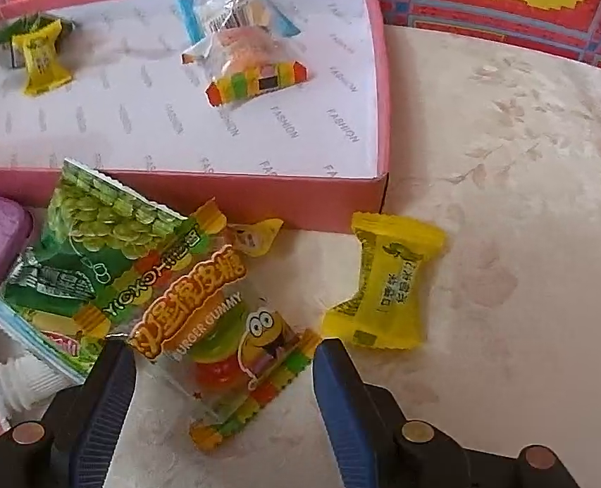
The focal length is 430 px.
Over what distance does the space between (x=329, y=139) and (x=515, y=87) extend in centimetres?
11.8

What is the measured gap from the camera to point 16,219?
14.6 cm

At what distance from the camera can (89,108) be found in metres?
0.20

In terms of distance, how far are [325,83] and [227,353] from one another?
0.473ft

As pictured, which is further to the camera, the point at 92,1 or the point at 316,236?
the point at 92,1

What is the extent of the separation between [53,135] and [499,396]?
0.23 m

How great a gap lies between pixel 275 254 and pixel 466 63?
0.16m

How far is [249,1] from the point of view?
0.694 ft

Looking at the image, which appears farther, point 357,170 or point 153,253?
point 357,170

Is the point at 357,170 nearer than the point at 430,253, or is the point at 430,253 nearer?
the point at 430,253

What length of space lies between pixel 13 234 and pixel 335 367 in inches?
5.16

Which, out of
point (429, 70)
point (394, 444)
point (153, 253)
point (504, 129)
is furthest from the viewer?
point (429, 70)

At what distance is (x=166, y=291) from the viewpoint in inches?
4.29

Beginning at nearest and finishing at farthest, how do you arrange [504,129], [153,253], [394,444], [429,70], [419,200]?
1. [394,444]
2. [153,253]
3. [419,200]
4. [504,129]
5. [429,70]

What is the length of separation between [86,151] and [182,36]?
0.331ft

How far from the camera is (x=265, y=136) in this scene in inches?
7.32

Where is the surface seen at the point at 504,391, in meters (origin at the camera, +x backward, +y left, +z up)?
(-0.127, -0.069, -0.048)

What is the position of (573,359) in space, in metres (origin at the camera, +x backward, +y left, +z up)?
(-0.130, -0.100, -0.041)

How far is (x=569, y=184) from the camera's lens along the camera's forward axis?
6.68 inches

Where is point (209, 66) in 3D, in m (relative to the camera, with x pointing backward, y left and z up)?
(-0.196, 0.042, 0.087)

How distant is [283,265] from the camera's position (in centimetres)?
15.3

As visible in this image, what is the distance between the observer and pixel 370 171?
17.4 cm

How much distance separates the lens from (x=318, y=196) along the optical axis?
141 millimetres
